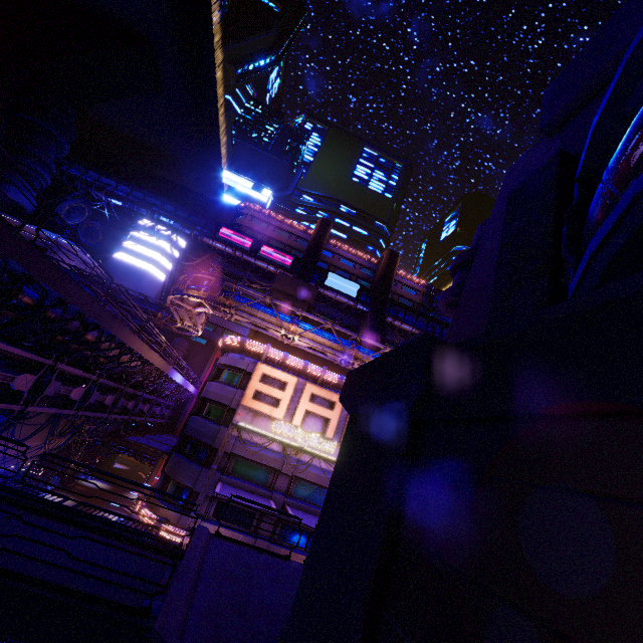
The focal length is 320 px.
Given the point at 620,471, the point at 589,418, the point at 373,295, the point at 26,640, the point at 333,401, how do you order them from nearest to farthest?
the point at 620,471
the point at 589,418
the point at 26,640
the point at 333,401
the point at 373,295

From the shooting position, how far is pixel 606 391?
2252 millimetres

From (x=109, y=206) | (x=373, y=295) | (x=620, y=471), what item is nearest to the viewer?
(x=620, y=471)

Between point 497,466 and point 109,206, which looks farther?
point 109,206

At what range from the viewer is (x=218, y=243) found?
57.6 m

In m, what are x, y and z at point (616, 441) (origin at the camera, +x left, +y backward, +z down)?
(-2.02, -2.21, 0.82)

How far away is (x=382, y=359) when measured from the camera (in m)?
6.09

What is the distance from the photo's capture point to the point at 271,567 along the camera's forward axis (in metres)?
9.48

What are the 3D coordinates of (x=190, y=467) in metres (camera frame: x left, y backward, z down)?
(9.49, -23.28, 10.59)

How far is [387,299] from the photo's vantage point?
60781 mm

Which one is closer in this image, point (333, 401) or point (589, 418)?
point (589, 418)

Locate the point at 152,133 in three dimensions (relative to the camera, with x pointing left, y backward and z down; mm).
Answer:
(38143, -72438, -42444)

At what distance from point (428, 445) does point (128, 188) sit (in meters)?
67.2

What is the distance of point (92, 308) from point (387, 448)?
1350 centimetres

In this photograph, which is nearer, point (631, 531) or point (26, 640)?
point (631, 531)

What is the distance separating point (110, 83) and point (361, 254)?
54.4m

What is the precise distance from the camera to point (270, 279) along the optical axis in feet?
208

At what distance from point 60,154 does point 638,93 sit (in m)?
69.6

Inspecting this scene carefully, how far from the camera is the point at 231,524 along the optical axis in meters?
23.0

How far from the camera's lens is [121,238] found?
207ft

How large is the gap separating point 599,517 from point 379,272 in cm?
6275

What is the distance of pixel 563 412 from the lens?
2572mm

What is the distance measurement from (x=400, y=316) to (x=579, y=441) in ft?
198
